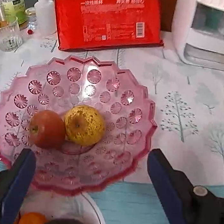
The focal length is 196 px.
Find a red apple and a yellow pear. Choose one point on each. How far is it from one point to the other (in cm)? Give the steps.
Red apple: at (47, 129), depth ≈ 29.6 cm
Yellow pear: at (84, 125), depth ≈ 31.0 cm
Difference across the image ≈ 5.9 cm
Depth difference = 31.0 − 29.6 = 1.4 cm
Total distance = √(difference across the image² + depth difference²) = √(5.9² + 1.4²) = 6.1 cm
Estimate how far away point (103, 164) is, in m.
0.293
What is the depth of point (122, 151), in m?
0.300
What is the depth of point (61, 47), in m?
0.507
